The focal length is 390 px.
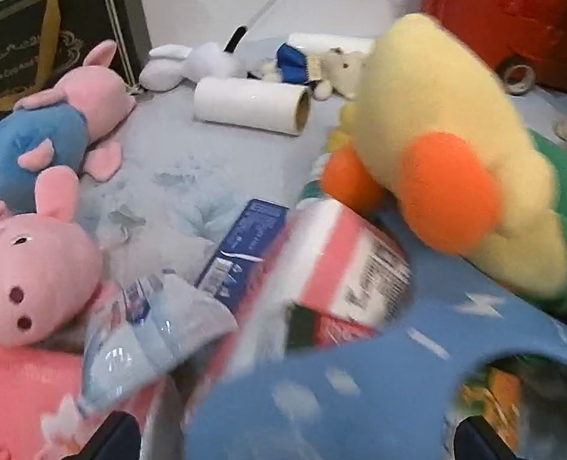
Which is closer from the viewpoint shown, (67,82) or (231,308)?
(231,308)

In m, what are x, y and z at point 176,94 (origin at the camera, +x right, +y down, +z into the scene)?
(-0.118, -0.155, 0.401)

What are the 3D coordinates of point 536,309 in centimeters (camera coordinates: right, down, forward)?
(12.7, 3.4, 16.1)

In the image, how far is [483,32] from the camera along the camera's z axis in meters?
0.376

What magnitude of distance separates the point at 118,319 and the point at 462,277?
0.156 metres

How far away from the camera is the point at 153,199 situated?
0.294m

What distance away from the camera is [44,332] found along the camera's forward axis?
0.156 meters

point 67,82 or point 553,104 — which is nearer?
point 67,82

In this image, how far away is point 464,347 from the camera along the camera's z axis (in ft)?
0.403

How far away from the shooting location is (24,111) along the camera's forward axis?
0.258 metres

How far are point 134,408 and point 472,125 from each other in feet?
0.580

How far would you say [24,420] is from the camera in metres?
0.134

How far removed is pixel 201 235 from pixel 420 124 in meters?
0.177

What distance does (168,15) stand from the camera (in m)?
0.450

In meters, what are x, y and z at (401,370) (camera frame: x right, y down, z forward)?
(0.035, 0.041, 0.105)

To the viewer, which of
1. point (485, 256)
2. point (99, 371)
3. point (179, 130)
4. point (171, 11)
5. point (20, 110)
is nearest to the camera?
point (99, 371)

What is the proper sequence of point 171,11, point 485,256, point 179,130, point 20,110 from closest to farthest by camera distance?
1. point 485,256
2. point 20,110
3. point 179,130
4. point 171,11

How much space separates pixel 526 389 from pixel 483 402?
76mm

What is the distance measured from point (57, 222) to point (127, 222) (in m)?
0.085

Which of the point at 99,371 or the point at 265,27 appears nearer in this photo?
the point at 99,371

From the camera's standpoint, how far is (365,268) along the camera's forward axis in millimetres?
162

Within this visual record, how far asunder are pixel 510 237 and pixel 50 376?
207mm

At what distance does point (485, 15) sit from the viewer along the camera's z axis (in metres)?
0.357
